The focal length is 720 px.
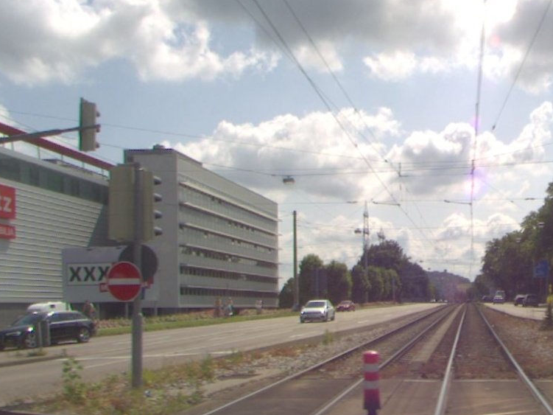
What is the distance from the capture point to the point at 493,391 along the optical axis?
10786mm

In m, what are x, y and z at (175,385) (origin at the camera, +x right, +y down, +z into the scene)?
(-1.72, 2.97, 12.86)

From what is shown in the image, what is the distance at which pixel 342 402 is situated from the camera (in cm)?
1033

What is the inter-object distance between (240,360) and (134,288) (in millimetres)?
6063

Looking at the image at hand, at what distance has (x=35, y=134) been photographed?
19008mm

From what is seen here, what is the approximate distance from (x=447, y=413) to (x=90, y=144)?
1248 cm

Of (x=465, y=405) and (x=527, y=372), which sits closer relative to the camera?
(x=465, y=405)

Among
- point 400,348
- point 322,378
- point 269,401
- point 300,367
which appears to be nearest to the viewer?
point 269,401

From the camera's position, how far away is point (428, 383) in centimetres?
1220

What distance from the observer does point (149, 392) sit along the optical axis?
11506mm

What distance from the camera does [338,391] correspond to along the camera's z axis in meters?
11.4

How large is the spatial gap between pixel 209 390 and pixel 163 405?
1.48m

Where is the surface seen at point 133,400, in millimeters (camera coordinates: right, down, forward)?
(-1870, 2479, 9950)

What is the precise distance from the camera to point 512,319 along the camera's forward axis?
39342 millimetres

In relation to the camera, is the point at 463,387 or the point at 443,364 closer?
the point at 463,387

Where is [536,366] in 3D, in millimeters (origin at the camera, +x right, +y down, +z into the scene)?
(5726, 3352, 15143)

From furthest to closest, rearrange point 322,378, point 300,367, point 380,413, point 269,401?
point 300,367, point 322,378, point 269,401, point 380,413

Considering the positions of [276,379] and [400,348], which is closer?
[276,379]

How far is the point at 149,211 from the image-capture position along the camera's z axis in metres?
12.3

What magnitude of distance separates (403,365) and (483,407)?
24.2ft

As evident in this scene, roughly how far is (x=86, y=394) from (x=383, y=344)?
16.2 meters

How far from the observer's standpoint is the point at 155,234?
12321mm

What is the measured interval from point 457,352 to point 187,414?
12823 mm
